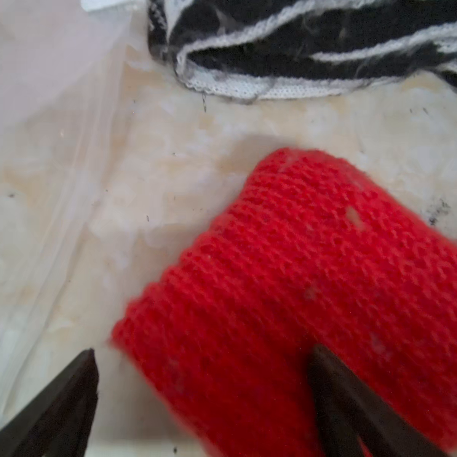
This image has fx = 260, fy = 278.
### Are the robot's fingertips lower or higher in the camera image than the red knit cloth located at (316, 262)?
Lower

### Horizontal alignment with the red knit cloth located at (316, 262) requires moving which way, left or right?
Right

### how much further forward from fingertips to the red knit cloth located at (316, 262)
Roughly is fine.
2 cm

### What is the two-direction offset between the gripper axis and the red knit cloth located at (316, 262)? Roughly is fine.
Right: 4 cm, up: 3 cm

